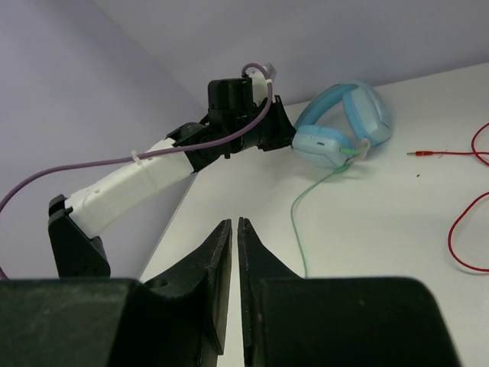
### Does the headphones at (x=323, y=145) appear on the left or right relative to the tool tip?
right

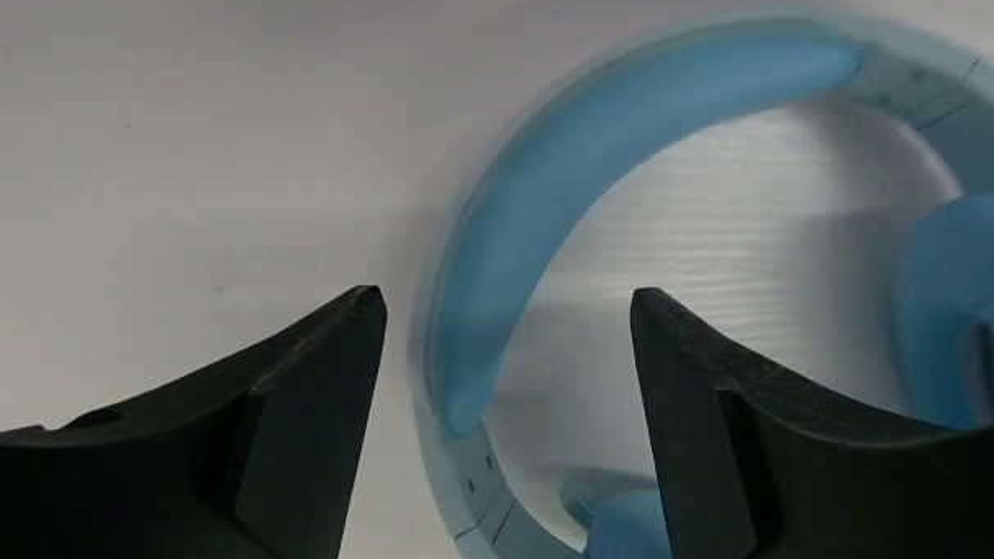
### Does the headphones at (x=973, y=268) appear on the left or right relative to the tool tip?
right

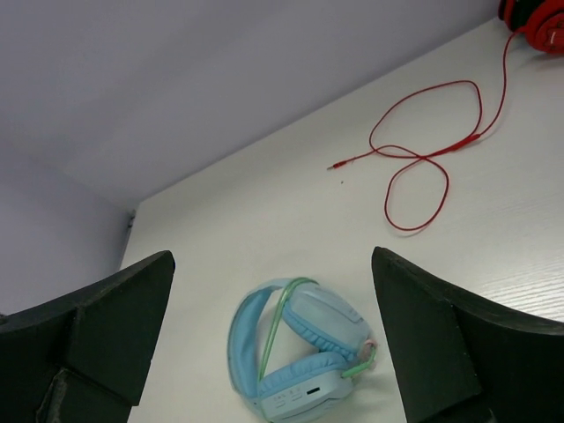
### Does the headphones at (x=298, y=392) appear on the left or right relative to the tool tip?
right

